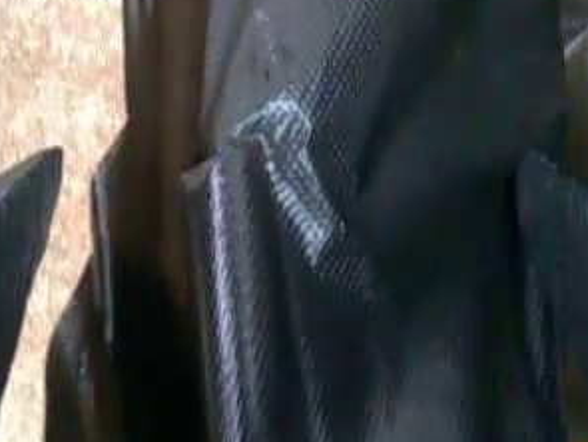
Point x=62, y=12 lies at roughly 38.0 centimeters from the camera.
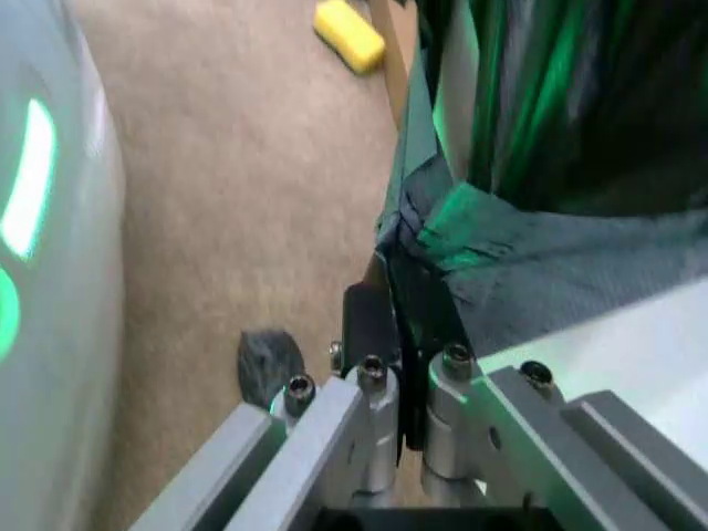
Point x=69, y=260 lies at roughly 18.5 centimeters from the camera.
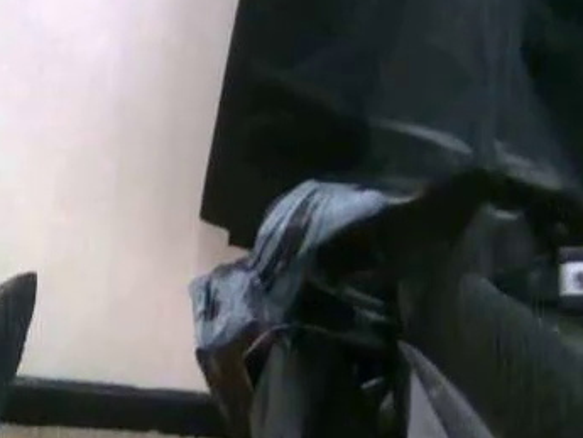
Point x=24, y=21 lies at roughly 44.3 centimeters from the camera.
